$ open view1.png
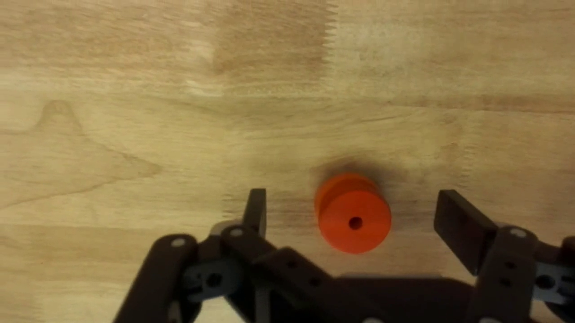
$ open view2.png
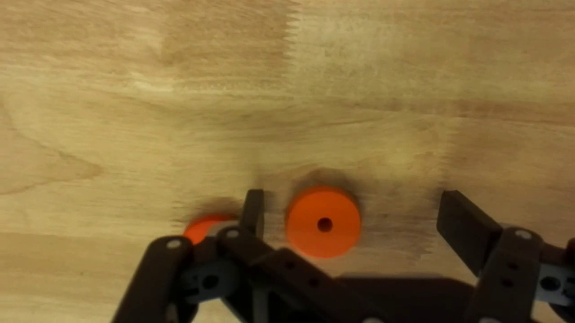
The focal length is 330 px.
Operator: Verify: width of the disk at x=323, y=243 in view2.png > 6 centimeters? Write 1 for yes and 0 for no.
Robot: 0
